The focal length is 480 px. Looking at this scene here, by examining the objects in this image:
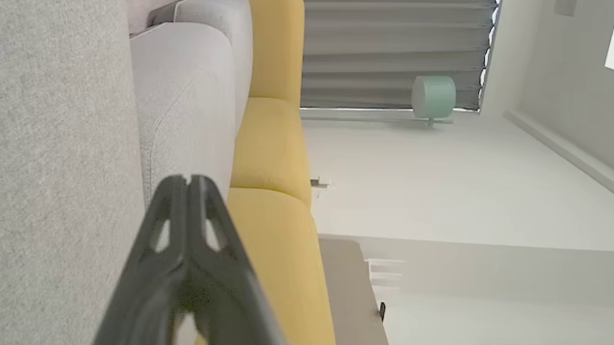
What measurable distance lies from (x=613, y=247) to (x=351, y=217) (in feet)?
3.349

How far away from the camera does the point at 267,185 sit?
1831 mm

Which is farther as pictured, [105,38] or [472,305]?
[472,305]

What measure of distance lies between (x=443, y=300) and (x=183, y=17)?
161.4cm

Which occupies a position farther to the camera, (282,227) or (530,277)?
(530,277)

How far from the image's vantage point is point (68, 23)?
0.225 m

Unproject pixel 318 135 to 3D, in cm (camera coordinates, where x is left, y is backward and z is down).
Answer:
(-6.6, -326.7, -25.1)

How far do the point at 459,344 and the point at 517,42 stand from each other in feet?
8.141

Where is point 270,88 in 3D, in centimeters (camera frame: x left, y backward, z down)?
(21.9, -284.8, -50.1)

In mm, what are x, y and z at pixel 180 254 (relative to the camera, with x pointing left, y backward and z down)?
(21, -77, 14)

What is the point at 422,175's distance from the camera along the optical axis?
9.162 feet

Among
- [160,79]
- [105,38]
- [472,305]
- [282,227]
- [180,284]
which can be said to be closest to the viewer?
[180,284]

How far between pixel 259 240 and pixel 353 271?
575 millimetres

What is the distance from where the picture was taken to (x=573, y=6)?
3.336 meters

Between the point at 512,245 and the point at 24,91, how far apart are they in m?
2.233

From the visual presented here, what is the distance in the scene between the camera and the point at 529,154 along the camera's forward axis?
3190mm

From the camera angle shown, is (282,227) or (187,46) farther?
(282,227)

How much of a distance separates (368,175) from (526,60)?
1784mm

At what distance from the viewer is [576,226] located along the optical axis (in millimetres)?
2400

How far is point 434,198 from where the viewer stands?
2553 mm

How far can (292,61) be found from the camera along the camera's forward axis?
282.3cm

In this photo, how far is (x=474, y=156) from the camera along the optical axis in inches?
121.99

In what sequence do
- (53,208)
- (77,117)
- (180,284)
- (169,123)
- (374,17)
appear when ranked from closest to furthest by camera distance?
1. (180,284)
2. (53,208)
3. (77,117)
4. (169,123)
5. (374,17)
